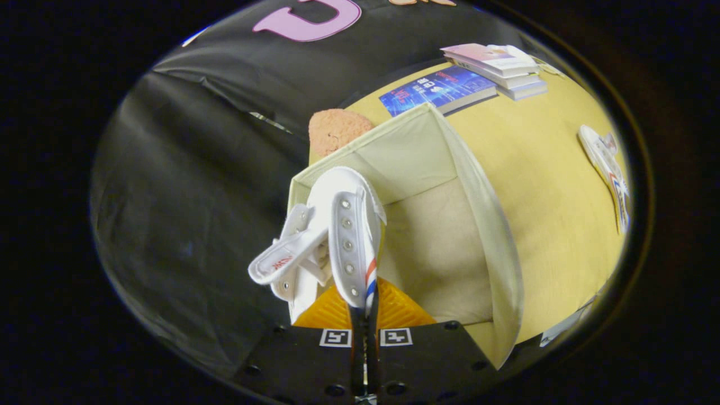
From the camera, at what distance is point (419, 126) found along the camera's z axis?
0.168m

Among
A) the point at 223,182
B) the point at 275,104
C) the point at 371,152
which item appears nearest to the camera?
the point at 371,152

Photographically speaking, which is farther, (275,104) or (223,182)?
(275,104)

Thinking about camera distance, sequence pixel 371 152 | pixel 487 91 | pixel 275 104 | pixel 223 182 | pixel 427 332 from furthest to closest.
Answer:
pixel 275 104 → pixel 223 182 → pixel 487 91 → pixel 371 152 → pixel 427 332

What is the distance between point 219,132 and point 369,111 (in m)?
0.489

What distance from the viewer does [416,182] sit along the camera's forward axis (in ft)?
0.865

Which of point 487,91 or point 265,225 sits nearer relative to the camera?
point 487,91

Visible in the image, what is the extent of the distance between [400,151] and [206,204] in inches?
19.15

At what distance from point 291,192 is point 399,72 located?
0.656 metres

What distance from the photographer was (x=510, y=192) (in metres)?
0.218

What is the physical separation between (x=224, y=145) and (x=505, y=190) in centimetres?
71.9

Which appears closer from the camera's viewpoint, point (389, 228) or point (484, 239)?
point (484, 239)

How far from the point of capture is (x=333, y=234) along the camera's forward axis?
0.113 m

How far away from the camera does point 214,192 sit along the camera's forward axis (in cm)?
38.0

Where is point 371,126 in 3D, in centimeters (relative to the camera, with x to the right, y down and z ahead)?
(1.6, -20.5, 35.7)

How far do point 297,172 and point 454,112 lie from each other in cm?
55.1

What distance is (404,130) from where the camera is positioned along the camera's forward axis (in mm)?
174

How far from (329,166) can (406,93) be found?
0.335m

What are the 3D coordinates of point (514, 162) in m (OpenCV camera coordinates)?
(0.249, -0.089, 0.220)

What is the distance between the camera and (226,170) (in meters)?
0.426

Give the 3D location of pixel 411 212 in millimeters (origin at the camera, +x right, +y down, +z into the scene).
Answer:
(77, 6, 291)

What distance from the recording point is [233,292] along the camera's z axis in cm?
34.0

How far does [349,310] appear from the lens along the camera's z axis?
9.3cm
